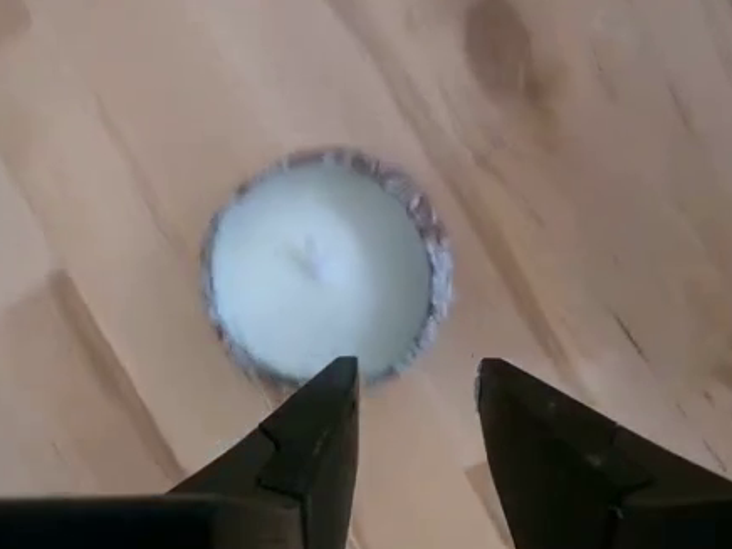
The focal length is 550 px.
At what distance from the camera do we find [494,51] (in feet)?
0.490

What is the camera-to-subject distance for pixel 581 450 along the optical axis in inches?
2.59

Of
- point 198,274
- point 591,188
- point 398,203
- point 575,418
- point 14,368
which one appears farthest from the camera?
point 14,368

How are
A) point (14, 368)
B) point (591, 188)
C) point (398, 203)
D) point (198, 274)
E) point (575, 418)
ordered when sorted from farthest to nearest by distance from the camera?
point (14, 368) → point (198, 274) → point (591, 188) → point (398, 203) → point (575, 418)

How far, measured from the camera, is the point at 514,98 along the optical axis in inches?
5.90

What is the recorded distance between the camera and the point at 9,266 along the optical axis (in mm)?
201

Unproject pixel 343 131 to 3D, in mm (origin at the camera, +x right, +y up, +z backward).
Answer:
(-7, 42, -163)

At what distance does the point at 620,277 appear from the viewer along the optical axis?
0.490 feet

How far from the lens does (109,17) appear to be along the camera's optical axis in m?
0.177

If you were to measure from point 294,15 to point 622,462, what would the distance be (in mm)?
149

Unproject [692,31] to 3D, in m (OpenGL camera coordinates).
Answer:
(0.083, 0.062, -0.137)

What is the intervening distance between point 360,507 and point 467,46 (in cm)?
14.7

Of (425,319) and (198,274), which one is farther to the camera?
(198,274)

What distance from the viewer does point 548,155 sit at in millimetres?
150

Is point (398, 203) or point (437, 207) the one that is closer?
point (398, 203)

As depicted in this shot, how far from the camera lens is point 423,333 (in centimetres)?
13.3

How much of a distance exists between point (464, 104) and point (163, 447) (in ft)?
0.507

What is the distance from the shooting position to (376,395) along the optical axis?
6.76 inches

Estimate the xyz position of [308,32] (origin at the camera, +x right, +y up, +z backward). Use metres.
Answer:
(-0.017, 0.071, -0.162)

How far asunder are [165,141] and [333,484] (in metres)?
0.141

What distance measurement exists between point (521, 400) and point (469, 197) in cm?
8.5

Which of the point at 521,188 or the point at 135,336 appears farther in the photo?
the point at 135,336

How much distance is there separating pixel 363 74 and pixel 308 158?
0.029m
